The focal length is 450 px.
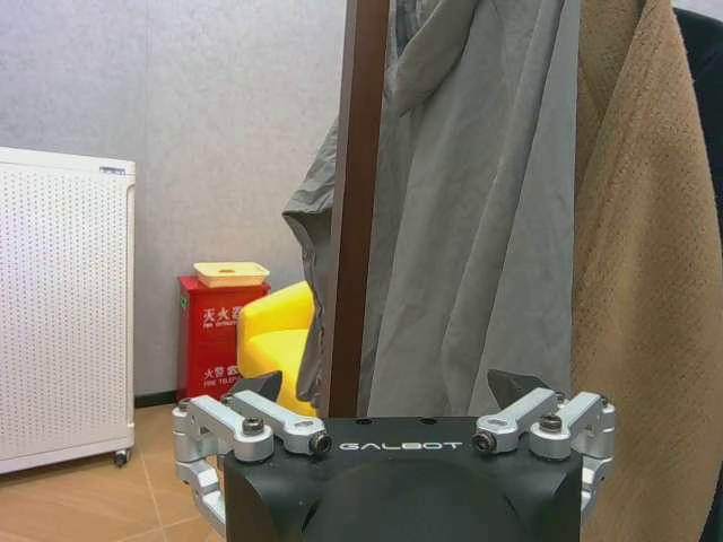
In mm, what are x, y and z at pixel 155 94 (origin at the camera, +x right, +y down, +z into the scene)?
(-807, -713, 1725)

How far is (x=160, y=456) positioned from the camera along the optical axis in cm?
156.7

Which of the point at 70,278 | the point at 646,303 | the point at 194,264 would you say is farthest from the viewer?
the point at 194,264

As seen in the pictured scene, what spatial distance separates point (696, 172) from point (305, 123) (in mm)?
1992

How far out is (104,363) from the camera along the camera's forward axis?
1442 mm

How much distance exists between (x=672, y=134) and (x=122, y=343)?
1.57 metres

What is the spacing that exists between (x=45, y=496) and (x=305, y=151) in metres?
1.61

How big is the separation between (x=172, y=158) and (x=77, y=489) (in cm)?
122.1

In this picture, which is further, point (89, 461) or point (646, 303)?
point (89, 461)

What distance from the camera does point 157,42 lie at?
5.565 ft

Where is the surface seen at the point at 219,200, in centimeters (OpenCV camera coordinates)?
(-61.8, -33.3, 192.6)

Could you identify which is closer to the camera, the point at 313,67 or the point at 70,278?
the point at 70,278

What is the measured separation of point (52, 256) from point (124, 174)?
322 millimetres

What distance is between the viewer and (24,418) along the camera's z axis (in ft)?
4.38

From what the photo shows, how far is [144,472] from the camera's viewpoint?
1.48 m

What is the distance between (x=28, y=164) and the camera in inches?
47.79

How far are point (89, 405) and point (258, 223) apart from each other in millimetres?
979

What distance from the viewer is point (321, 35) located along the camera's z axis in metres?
2.03

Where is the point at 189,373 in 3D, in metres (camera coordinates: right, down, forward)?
(-0.669, 0.369, 1.717)

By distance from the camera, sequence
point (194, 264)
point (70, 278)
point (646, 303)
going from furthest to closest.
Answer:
point (194, 264) → point (70, 278) → point (646, 303)

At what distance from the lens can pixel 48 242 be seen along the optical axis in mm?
1297

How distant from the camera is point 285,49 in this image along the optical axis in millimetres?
1959

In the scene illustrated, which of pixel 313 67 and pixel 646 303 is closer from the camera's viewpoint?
pixel 646 303
